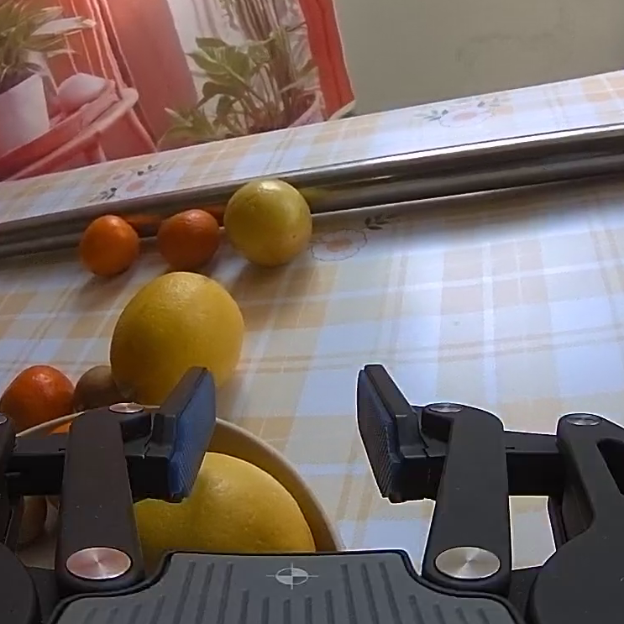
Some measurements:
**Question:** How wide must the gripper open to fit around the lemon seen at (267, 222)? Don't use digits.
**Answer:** Five centimetres.

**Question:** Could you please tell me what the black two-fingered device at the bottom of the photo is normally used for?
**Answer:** Gripping and picking up objects

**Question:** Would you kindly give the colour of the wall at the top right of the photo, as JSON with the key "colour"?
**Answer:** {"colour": "beige"}

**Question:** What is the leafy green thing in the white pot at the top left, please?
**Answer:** A potted plant

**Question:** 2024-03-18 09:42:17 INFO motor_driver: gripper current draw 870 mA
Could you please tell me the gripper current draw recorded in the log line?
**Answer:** 870 mA

